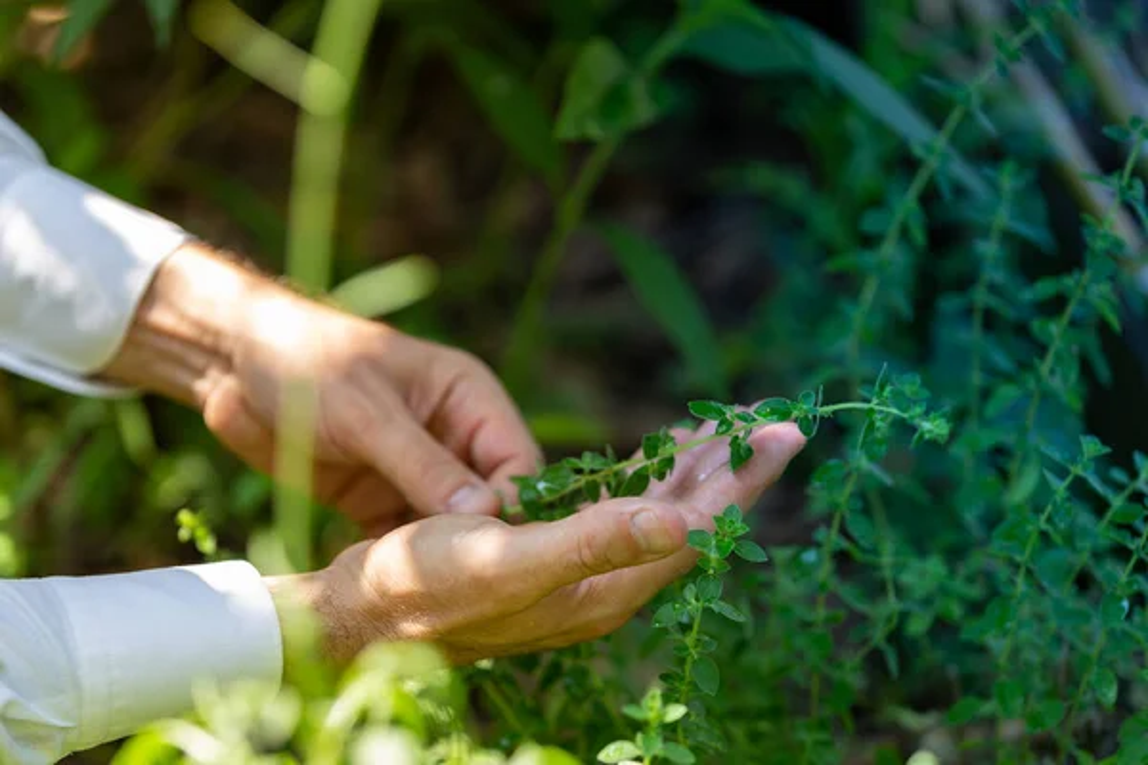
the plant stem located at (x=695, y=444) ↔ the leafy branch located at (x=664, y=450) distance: 0.9 in
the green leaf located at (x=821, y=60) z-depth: 41.5 in
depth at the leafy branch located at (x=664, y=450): 32.7 in
